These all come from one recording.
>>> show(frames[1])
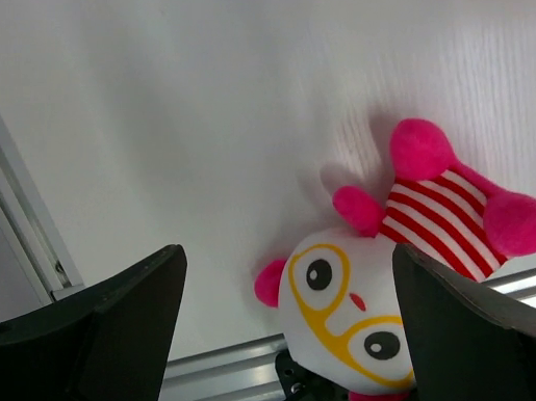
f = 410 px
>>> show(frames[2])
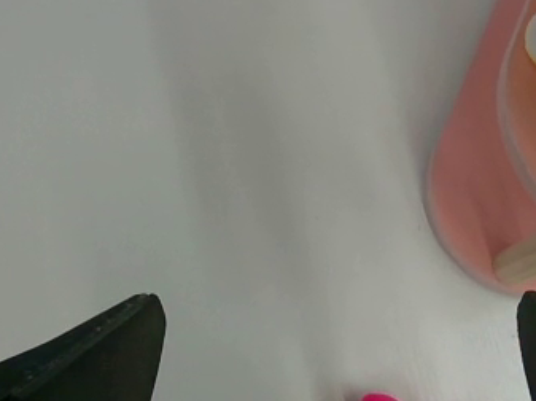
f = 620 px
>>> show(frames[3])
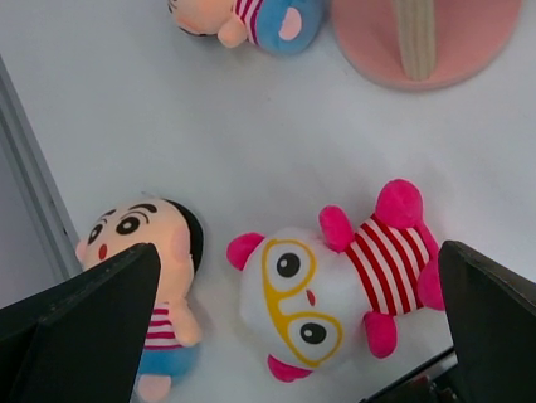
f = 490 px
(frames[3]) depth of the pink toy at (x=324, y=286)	37.7 cm
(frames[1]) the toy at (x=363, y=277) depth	24.1 cm
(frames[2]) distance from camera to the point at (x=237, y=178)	52.4 cm
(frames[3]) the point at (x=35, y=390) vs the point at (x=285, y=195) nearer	the point at (x=35, y=390)
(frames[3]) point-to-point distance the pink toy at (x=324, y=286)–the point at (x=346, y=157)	15.4 cm
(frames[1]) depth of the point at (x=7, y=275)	34.1 cm
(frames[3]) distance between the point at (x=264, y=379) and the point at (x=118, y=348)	37.3 cm
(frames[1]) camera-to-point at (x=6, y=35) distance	27.6 cm
